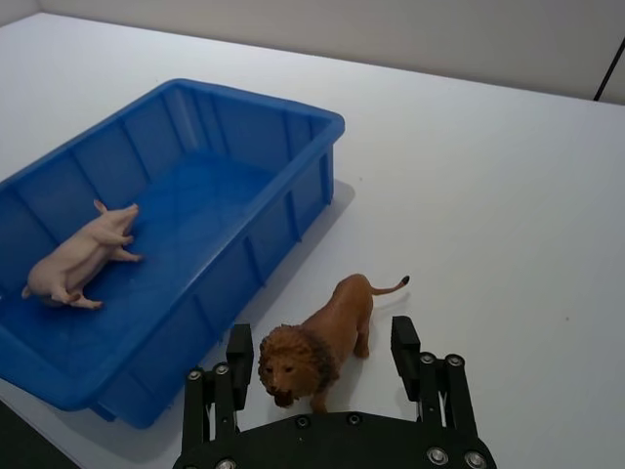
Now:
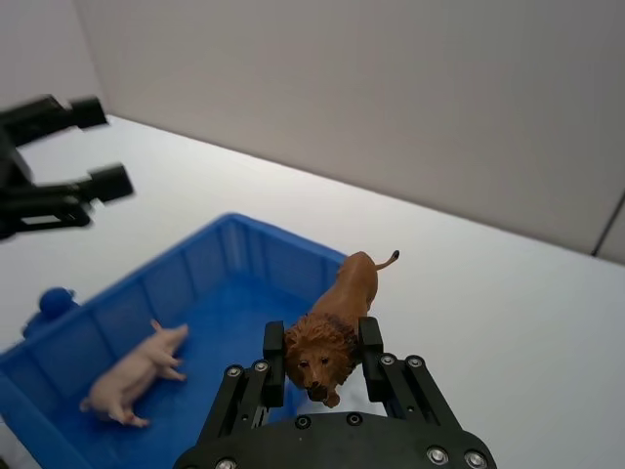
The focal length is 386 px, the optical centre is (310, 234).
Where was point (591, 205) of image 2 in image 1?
[591, 39]
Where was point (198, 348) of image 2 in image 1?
[154, 229]
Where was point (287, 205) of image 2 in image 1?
[247, 82]
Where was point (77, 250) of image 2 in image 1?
[10, 149]
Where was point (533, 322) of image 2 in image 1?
[524, 172]
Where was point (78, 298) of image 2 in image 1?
hidden
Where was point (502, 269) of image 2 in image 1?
[489, 123]
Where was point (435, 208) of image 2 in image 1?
[413, 72]
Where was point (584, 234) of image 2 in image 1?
[580, 77]
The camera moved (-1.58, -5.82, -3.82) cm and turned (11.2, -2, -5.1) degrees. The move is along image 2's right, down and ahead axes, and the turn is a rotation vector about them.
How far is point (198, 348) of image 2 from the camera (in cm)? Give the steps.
In image 1: (154, 229)
Lens distortion: small
With the camera's turn undone = (154, 229) rotated by (-11.2, 2, 5.1) degrees = (165, 291)
Parallax in y = 291 - 348 = -57 px
Pixels from centre = 291 - 234 = 57 px
Depth = (focal length * move down - pixels from centre * move ahead) / parallax = (386 * (-5.82) - 57 * (-3.82)) / (-57) = (-2246.52 - (-217.74)) / (-57) = -2028.78 / (-57) = 35.6 cm
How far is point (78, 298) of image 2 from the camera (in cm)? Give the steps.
In image 1: hidden, so can't triangulate
Depth by eye ~ 41.5 cm
